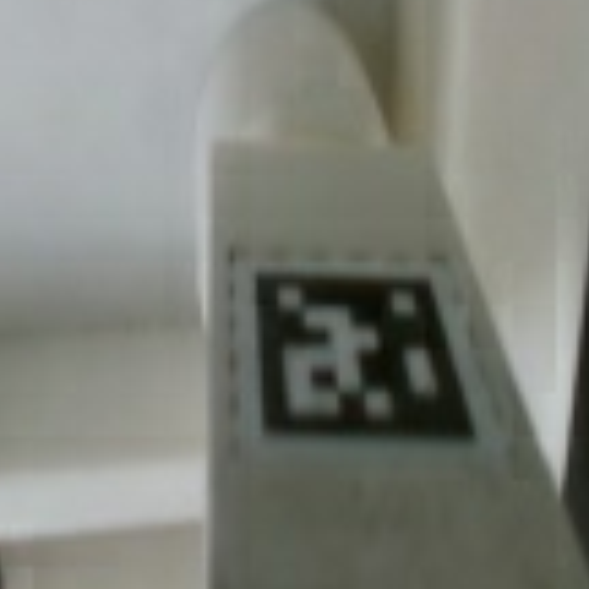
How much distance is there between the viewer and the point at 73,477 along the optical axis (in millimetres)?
139

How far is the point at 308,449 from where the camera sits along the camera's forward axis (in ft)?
0.272

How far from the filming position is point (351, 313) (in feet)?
0.315

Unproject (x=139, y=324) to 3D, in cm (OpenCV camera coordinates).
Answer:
(-2.9, 0.3, 16.1)

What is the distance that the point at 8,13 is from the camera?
0.142 meters

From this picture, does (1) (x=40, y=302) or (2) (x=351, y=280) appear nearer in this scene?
(2) (x=351, y=280)

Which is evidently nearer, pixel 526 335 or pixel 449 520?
pixel 449 520

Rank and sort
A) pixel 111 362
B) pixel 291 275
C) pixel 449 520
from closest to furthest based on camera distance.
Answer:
pixel 449 520, pixel 291 275, pixel 111 362

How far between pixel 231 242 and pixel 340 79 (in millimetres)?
40

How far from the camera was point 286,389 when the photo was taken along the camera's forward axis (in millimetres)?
88

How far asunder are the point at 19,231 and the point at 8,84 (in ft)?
0.051

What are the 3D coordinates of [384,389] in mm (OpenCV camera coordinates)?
(9, 5, 89)

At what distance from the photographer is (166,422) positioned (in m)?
0.146

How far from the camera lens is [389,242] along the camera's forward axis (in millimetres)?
106

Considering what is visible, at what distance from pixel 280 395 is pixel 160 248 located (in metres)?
0.074

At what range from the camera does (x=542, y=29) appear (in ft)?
0.419

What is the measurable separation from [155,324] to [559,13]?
78mm

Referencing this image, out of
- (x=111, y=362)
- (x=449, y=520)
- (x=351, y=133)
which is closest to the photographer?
(x=449, y=520)

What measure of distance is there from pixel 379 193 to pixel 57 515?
6.1 centimetres

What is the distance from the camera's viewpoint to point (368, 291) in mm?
99

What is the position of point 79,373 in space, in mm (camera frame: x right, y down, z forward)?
(-38, 8, 153)

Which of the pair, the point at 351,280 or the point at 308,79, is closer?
the point at 351,280

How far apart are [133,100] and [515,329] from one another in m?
0.068
